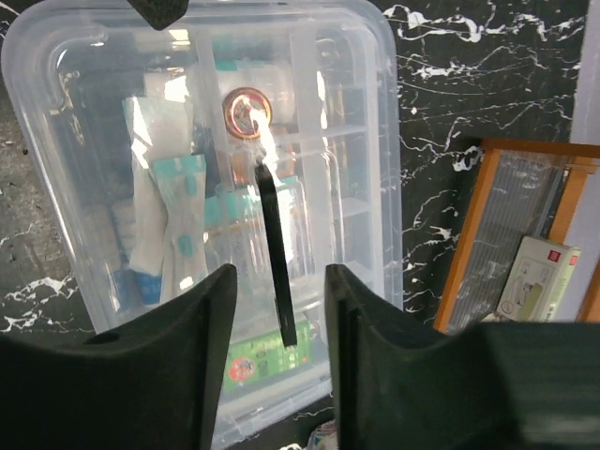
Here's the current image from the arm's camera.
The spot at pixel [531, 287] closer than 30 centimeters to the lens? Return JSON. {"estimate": false}
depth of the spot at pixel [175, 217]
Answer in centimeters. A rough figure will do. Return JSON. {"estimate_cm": 18}
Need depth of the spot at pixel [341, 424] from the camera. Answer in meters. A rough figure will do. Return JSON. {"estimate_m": 0.11}
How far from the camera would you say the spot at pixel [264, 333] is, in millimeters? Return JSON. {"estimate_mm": 209}
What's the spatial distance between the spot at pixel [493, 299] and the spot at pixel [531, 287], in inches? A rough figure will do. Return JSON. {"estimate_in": 2}
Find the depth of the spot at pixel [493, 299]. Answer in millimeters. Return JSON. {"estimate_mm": 496}
